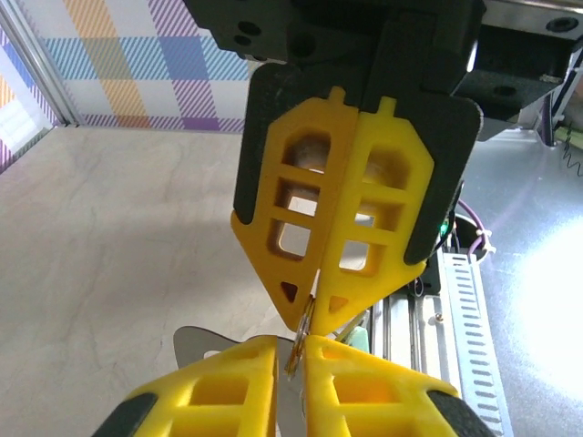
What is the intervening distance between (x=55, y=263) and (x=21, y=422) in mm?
220

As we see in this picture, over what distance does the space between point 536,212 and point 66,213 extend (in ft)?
2.428

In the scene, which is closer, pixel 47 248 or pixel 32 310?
pixel 32 310

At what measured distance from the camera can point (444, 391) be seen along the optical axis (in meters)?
0.064

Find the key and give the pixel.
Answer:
(299,344)

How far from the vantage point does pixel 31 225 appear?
1.912 ft

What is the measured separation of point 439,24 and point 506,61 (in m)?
0.032

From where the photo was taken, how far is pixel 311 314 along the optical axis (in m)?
0.097

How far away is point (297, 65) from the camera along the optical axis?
8.3 centimetres

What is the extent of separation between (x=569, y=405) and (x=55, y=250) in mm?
671

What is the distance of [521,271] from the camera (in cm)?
45.4

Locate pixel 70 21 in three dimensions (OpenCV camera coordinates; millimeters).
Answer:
(-434, -400, 712)

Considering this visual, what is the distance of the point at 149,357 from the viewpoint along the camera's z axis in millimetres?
411

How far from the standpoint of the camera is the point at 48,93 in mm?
811

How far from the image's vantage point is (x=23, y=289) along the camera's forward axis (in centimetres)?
49.2

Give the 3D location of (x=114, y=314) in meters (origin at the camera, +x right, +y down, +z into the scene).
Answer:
(-0.220, 0.121, 0.454)

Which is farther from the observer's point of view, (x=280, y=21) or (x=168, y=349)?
(x=168, y=349)

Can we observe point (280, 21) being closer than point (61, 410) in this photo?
Yes
